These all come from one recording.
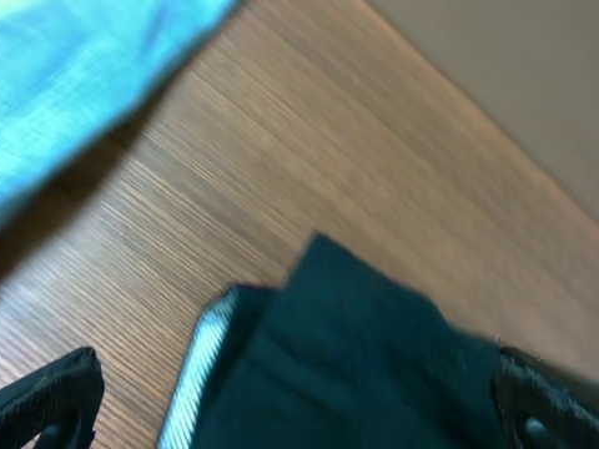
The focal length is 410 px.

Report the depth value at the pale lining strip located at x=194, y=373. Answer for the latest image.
18.3 centimetres
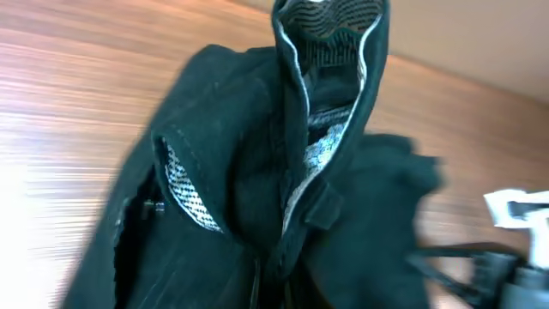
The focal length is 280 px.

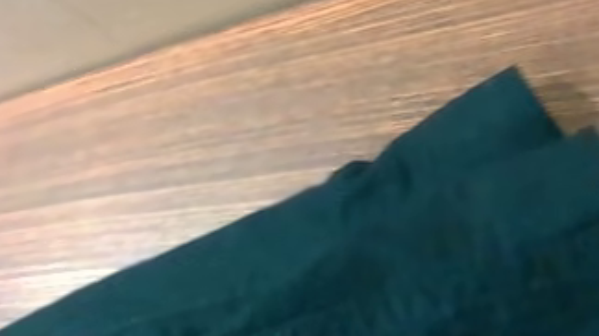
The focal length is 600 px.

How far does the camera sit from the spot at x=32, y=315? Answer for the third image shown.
31.4 centimetres
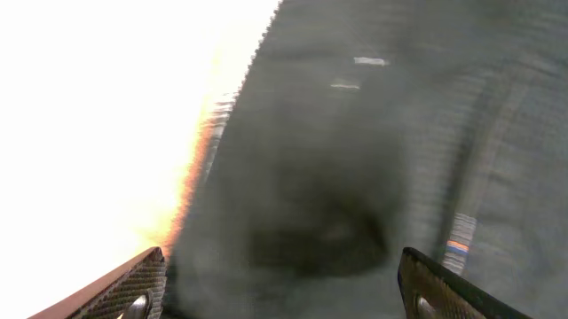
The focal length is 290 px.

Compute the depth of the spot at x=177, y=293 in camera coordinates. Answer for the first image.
19.7 centimetres
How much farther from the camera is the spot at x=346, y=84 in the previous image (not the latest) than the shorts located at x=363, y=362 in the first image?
6.5 centimetres
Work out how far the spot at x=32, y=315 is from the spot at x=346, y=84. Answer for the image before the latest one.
20.1 centimetres
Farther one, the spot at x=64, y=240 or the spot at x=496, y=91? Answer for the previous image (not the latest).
The spot at x=64, y=240
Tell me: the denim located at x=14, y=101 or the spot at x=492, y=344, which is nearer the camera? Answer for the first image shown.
The denim located at x=14, y=101
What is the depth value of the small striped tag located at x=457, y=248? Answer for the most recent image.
14.6 centimetres
